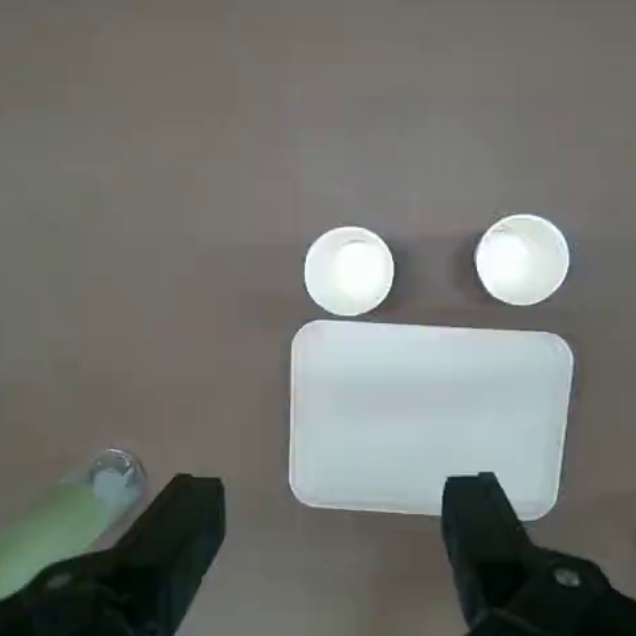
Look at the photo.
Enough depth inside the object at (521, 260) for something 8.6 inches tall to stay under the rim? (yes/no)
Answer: no
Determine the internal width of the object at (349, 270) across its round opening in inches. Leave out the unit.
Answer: 2.9
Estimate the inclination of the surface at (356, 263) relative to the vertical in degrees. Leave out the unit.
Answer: 84
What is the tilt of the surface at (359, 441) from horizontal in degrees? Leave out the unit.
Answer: 0
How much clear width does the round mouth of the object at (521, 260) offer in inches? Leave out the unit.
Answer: 2.7
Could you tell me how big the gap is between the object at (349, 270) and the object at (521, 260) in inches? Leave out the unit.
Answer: 3.4
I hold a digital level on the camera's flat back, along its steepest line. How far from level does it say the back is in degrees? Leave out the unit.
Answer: 12
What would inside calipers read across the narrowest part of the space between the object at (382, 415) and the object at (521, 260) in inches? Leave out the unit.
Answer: 1.5
